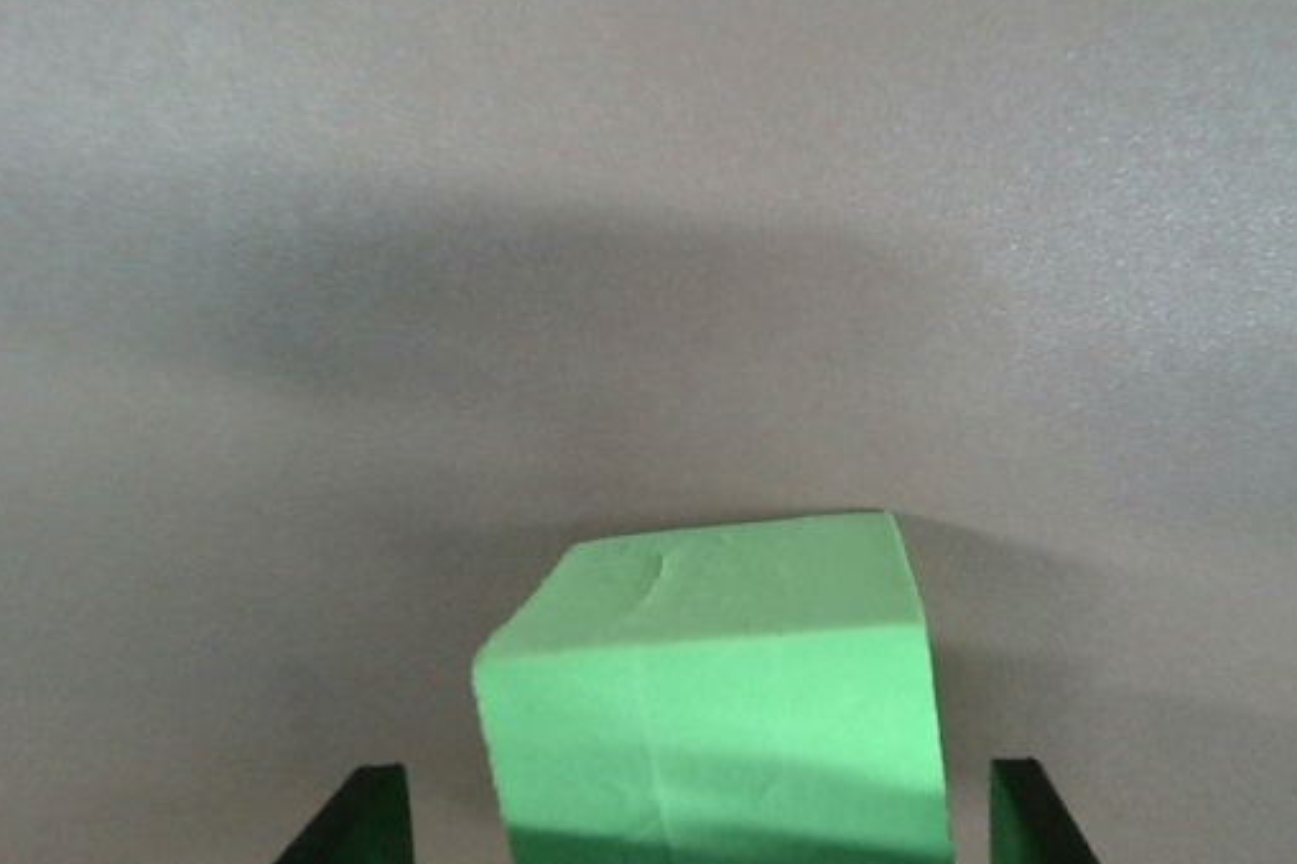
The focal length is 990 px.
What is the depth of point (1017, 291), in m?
0.173
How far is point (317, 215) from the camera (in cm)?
17.8
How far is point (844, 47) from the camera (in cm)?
16.8
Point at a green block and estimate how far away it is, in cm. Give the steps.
Location: (707, 707)
Edges: (503, 814), (940, 761)
Size in pixels = sqrt((940 - 503)^2 + (814 - 761)^2) = 440 px
Physical size: about 5.8 cm
Depth = focal length * physical size / size in pixels = 990 * 5.8 / 440 = 13.1 cm
